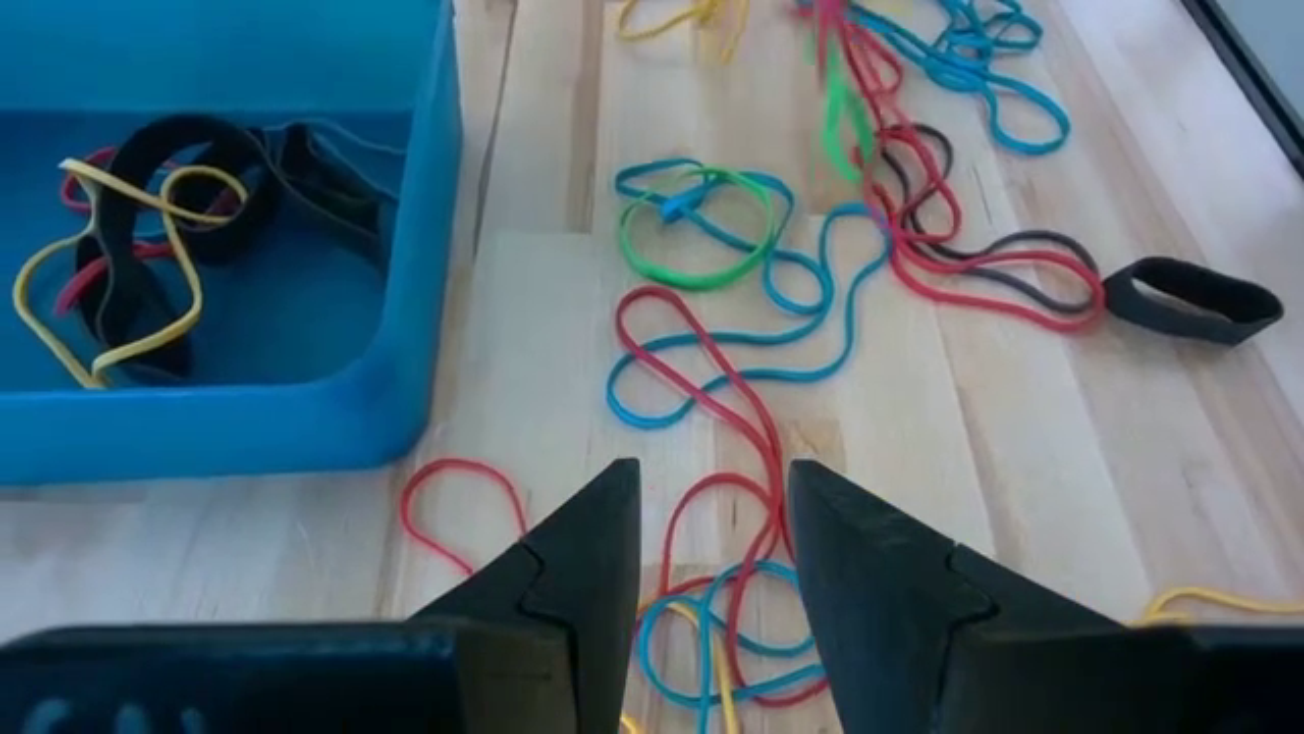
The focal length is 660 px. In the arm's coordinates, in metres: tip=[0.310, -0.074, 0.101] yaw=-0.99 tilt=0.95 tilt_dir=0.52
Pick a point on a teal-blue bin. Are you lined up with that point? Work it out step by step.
Teal-blue bin: at (306, 398)
Spot straight below the gripper: (665, 626)
Gap right in the image ≈ -0.087 m
Gap up in the image ≈ 0.033 m
Image right, in the arm's axes = (cos(yaw), sin(yaw)) = (cos(-0.99), sin(-0.99)) = (0.549, -0.836)
Image up, in the arm's axes = (-sin(yaw), cos(yaw)) = (0.836, 0.549)
Move = gap right * image right + gap up * image up = -0.087 * (0.549, -0.836) + 0.033 * (0.836, 0.549) = (-0.020, 0.091) m
Goal = tip + move = (0.310, -0.074) + (-0.020, 0.091) = (0.290, 0.017) m
Distance to move = sqrt((-0.020)^2 + 0.091^2) = 0.093 m
Lined up (within 0.02 m)? 0.093 >= 0.02, so no
